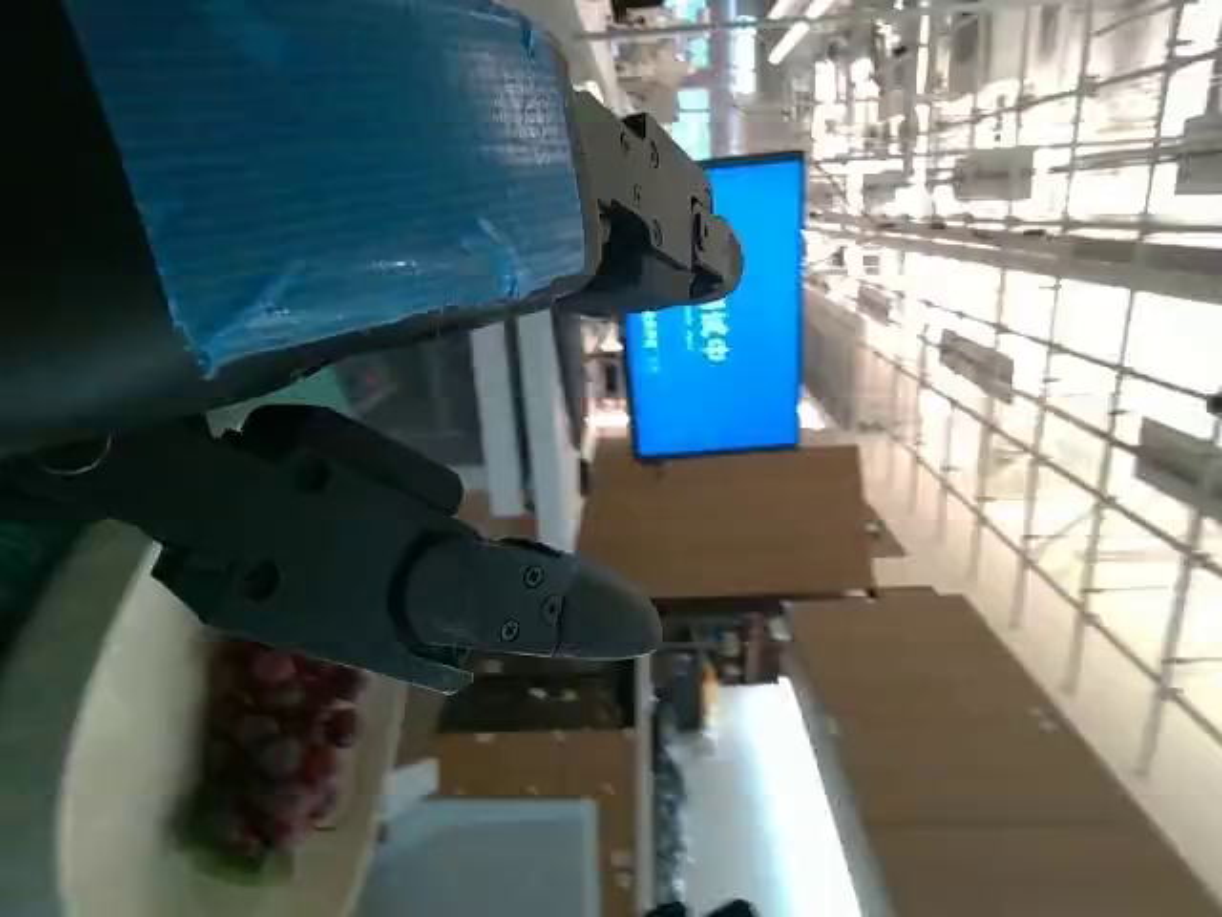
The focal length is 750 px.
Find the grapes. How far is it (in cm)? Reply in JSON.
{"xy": [277, 734], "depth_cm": 33.6}
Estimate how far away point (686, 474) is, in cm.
436.3
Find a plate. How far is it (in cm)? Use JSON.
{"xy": [105, 767], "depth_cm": 27.1}
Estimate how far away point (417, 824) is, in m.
0.976
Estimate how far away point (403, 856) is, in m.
0.940
